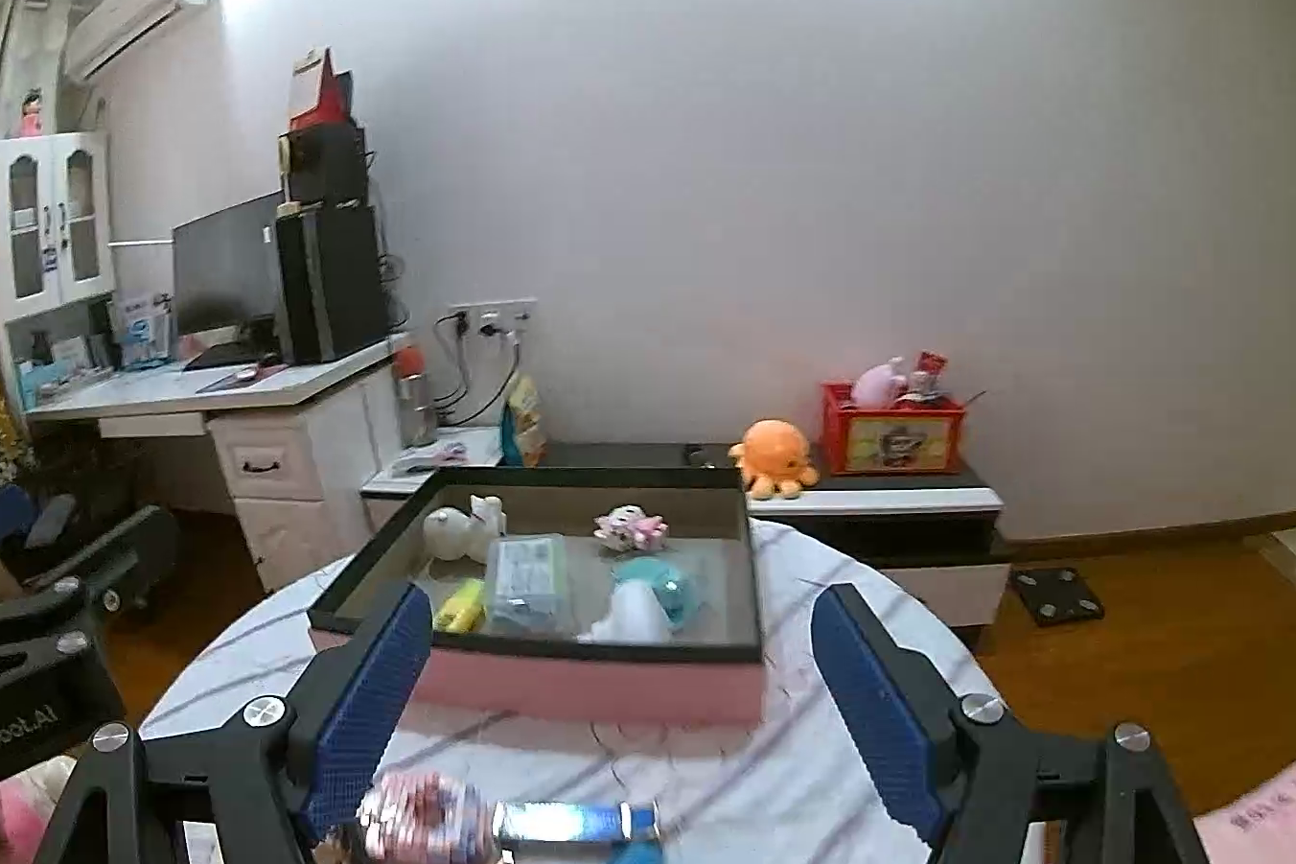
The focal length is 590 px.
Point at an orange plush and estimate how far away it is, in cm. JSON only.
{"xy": [771, 457], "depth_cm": 122.4}
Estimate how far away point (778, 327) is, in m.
1.42
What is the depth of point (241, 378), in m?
1.21
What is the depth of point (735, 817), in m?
0.24
